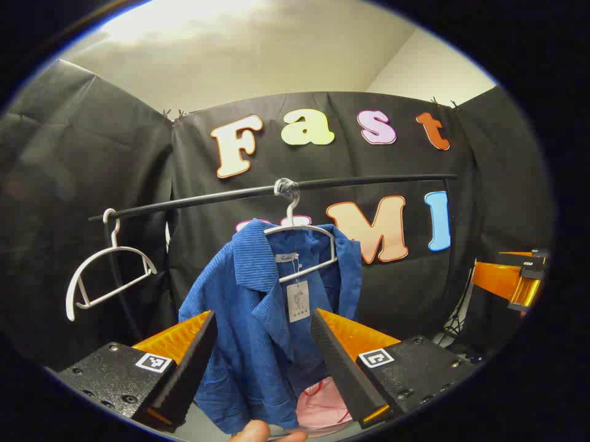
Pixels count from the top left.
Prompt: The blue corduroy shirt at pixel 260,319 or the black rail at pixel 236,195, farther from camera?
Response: black rail

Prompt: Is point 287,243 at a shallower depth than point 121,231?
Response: yes

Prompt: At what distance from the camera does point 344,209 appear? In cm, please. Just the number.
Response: 72.6

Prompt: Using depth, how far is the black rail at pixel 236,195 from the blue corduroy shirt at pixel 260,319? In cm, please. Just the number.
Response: 21.3

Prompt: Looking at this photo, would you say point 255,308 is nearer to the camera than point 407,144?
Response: yes

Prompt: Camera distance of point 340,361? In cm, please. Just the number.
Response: 7.1

